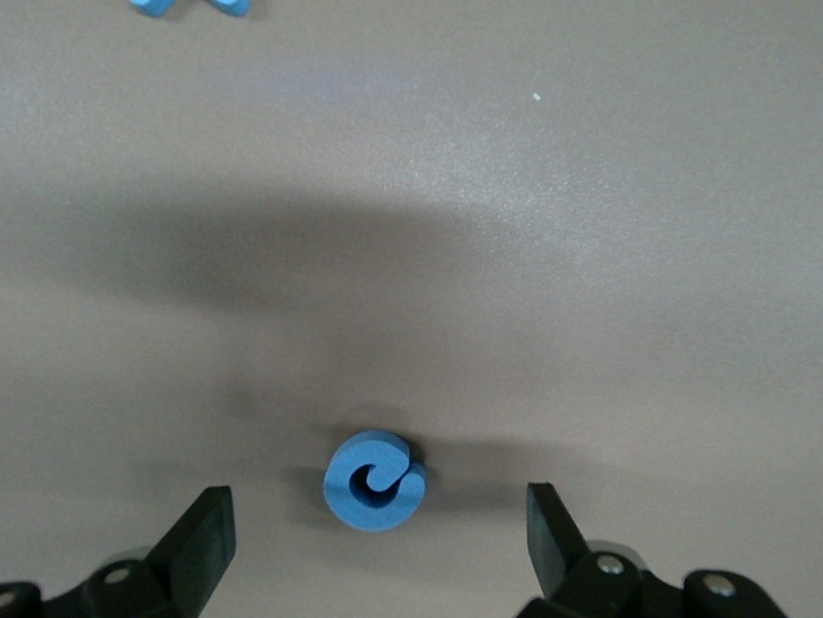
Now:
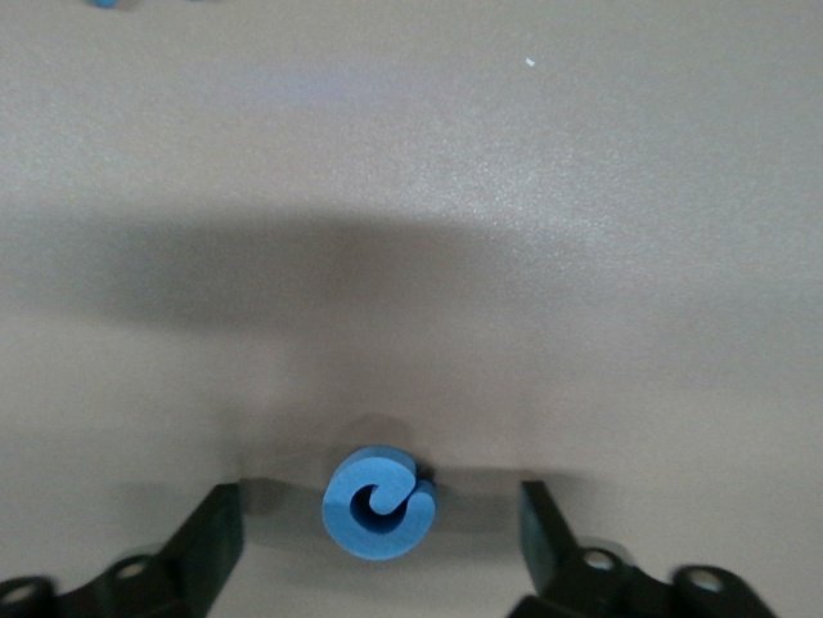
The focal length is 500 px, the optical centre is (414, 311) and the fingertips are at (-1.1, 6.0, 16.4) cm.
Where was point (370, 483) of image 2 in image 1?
[368, 463]
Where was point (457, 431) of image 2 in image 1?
[449, 421]
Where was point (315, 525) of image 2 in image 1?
[316, 498]
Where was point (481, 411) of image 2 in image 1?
[471, 403]
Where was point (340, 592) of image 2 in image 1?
[334, 558]
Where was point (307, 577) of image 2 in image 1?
[306, 544]
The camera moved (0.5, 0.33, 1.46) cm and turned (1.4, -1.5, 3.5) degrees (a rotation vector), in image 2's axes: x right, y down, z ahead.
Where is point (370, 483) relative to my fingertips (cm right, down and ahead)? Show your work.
In image 1: (368, 463)
Lens distortion: small
With the camera's turn undone = (368, 463) rotated by (-1.4, 1.5, -3.5) degrees = (391, 478)
Parallax in x = 391 - 370 = 21 px
Pixels from centre = 391 - 414 = -23 px
Depth = (focal length · move right - pixels from centre · move ahead) / parallax = (500 · 0.5 - (-23) · 1.46) / 21 = (250 - (-33.58)) / 21 = 283.58 / 21 = 13.5 cm
Right of the camera = (x - centre x) · depth / focal length = (370 - 414) · 13.5 / 500 = -1.2 cm
Down from the camera = (y - centre y) · depth / focal length = (483 - 311) · 13.5 / 500 = 4.6 cm
Offset = (right, down, depth) - fingertips = (-1.2, 4.6, 13.5) - (-1.1, 6.0, 16.4) = (-0.1, -1.4, -2.9) cm
Between the fingers? maybe
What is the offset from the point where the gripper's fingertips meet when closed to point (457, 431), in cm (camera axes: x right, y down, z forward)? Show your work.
In image 1: (449, 421)
Lens distortion: small
With the camera's turn undone = (449, 421) rotated by (-1.4, 1.5, -3.5) degrees = (469, 431)
Parallax in x = 469 - 457 = 12 px
Pixels from centre = 469 - 414 = 55 px
Depth = (focal length · move right - pixels from centre · move ahead) / parallax = (500 · 0.5 - 55 · 1.46) / 12 = (250 - 80.3) / 12 = 169.7 / 12 = 14.1 cm
Right of the camera = (x - centre x) · depth / focal length = (457 - 414) · 14.1 / 500 = 1.2 cm
Down from the camera = (y - centre y) · depth / focal length = (431 - 311) · 14.1 / 500 = 3.4 cm
Offset = (right, down, depth) - fingertips = (1.2, 3.4, 14.1) - (-1.1, 6.0, 16.4) = (2.3, -2.6, -2.3) cm
Between the fingers? no
